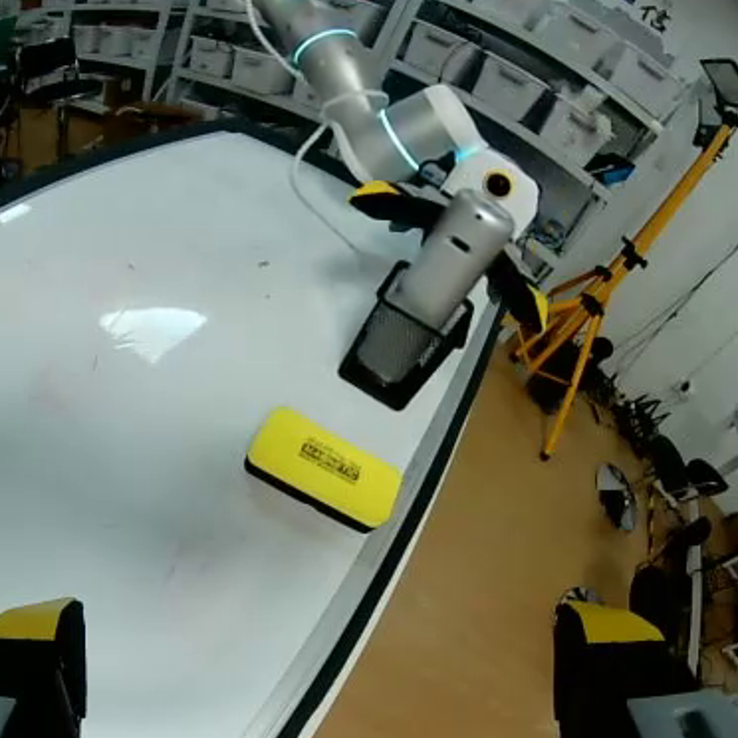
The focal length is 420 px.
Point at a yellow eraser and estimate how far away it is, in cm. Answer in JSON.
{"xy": [298, 457], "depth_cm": 29.1}
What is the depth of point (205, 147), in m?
0.57
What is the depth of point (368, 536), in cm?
30.5
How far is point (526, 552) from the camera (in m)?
1.34
